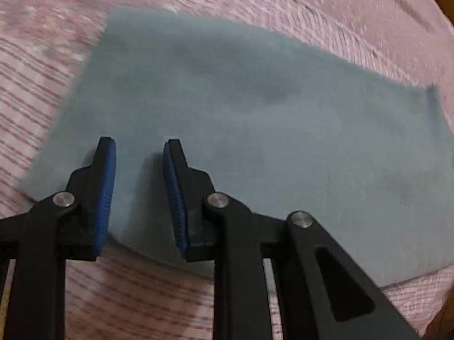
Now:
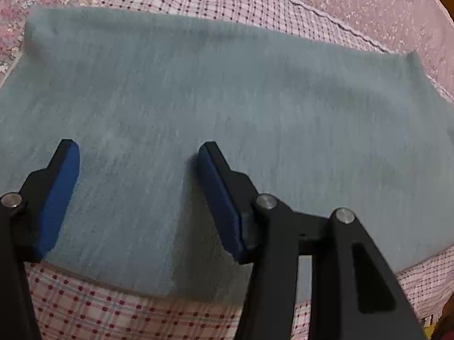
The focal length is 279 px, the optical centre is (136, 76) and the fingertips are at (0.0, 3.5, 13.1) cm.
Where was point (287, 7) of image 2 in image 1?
[334, 30]
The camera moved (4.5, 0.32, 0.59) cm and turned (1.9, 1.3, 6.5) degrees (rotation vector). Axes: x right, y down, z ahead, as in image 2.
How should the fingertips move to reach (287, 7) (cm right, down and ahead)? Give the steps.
Same point in image 1: (334, 30)
Lens distortion: too large to triangulate
Depth by eye ≈ 21.4 cm
Right of the camera ≈ 13.3 cm
Down from the camera ≈ -6.1 cm
Offset = (right, down, depth) − fingertips = (13.3, -6.1, 21.4) − (0.0, 3.5, 13.1) = (13.3, -9.6, 8.3) cm
Would closing now pinch that exact spot? no
